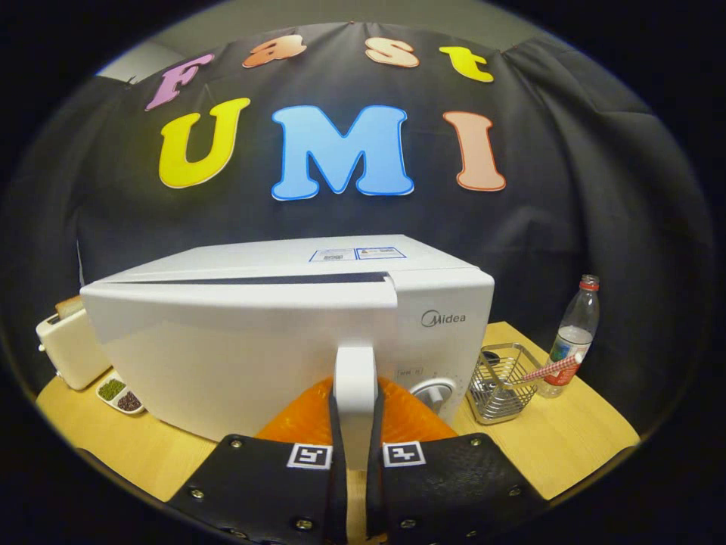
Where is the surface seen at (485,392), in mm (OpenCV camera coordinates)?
(160, 175, 256)

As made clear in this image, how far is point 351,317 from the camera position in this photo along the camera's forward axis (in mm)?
124

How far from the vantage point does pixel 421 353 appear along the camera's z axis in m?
0.14

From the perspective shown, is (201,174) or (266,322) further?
(201,174)

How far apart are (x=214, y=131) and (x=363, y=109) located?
1.310ft

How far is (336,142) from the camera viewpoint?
1.670 feet

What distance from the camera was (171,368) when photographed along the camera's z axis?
13.2 cm

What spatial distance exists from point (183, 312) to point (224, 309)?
0.108ft

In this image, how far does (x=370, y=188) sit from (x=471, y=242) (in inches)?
11.21

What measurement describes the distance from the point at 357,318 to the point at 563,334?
291 millimetres

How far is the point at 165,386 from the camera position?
0.14 m

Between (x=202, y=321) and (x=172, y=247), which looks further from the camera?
(x=172, y=247)

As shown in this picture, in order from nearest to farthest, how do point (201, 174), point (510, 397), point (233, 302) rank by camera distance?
point (233, 302), point (510, 397), point (201, 174)

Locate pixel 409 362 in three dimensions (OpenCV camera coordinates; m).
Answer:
(0.028, 0.062, 0.137)

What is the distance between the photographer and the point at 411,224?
1.829 ft

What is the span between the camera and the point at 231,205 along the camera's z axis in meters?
0.52

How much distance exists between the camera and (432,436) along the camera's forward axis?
0.244 ft

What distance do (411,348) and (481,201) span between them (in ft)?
1.83

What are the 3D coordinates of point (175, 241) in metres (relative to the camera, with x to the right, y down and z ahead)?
(-0.488, -0.101, 0.506)

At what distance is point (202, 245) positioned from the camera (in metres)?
0.52

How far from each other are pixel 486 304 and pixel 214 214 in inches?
23.92

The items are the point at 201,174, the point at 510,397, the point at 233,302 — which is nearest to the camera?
the point at 233,302

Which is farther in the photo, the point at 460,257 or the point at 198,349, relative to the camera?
the point at 460,257
